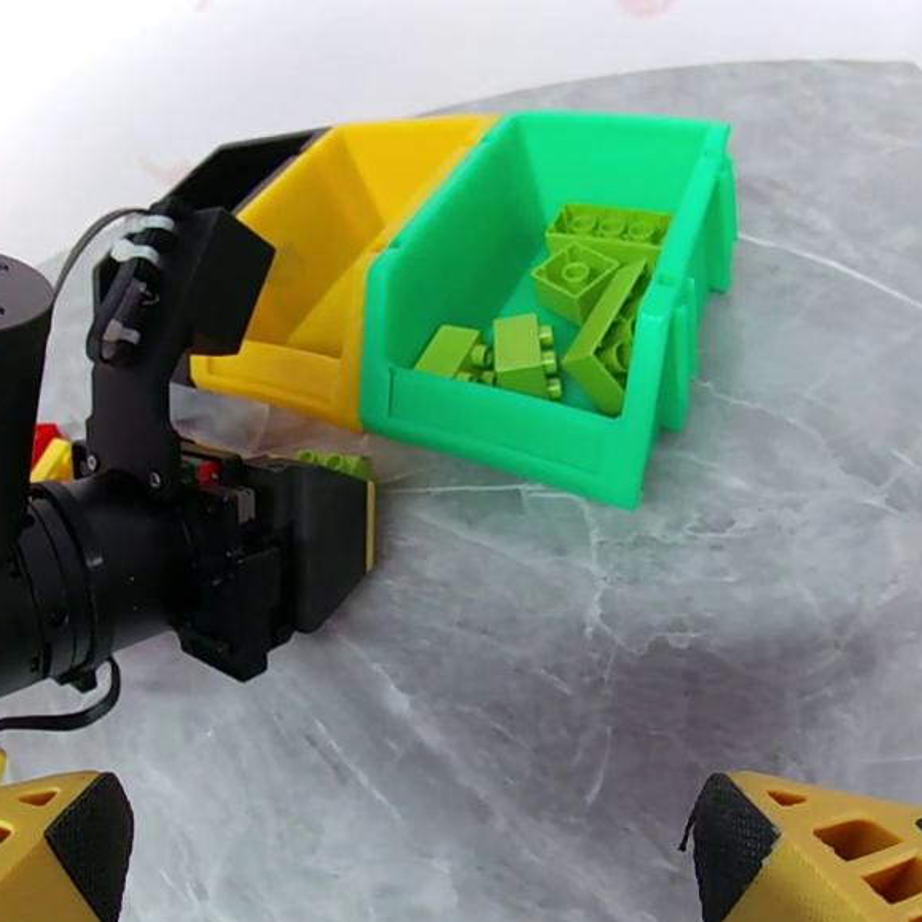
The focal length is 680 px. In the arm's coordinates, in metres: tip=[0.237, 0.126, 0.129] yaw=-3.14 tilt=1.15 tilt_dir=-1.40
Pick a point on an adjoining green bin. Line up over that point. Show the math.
Adjoining green bin: at (461, 260)
Going straight down, the gripper lands at: (553, 866)
Gap right in the image ≈ -0.002 m
Gap up in the image ≈ 0.241 m
Image right, in the arm's axes = (cos(yaw), sin(yaw)) = (cos(-3.14), sin(-3.14)) = (-1.000, -0.002)
Image up, in the arm's axes = (-sin(yaw), cos(yaw)) = (0.002, -1.000)
Move = gap right · image right + gap up · image up = -0.002 · (-1.000, -0.002) + 0.241 · (0.002, -1.000) = (0.002, -0.241) m
Target = tip + move = (0.237, 0.126) + (0.002, -0.241) = (0.239, -0.115) m
Length of the move = √(0.002² + (-0.241)²) = 0.241 m
Lined up before moving (within 0.02 m)? 0.241 ≥ 0.02, so no
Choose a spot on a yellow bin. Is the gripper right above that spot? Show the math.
Yellow bin: at (346, 196)
Going straight down, the gripper lands at: (553, 866)
Gap right in the image ≈ -0.069 m
Gap up in the image ≈ 0.360 m
Image right, in the arm's axes = (cos(yaw), sin(yaw)) = (cos(-3.14), sin(-3.14)) = (-1.000, -0.002)
Image up, in the arm's axes = (-sin(yaw), cos(yaw)) = (0.002, -1.000)
Move = gap right · image right + gap up · image up = -0.069 · (-1.000, -0.002) + 0.360 · (0.002, -1.000) = (0.070, -0.360) m
Target = tip + move = (0.237, 0.126) + (0.070, -0.360) = (0.307, -0.234) m
Length of the move = √(0.070² + (-0.360)²) = 0.367 m
Lined up (within 0.02 m)? 0.367 ≥ 0.02, so no
